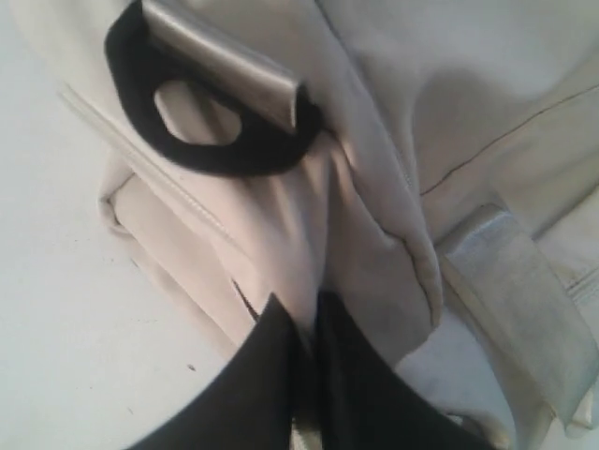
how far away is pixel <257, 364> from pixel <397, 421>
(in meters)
about 0.027 meters
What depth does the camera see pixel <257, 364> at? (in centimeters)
about 8.2 centimeters
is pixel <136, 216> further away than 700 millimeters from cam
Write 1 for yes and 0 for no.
0
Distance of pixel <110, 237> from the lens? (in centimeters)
about 29.1 centimeters
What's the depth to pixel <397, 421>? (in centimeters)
about 6.5 centimeters
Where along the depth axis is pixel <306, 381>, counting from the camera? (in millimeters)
about 102 millimeters
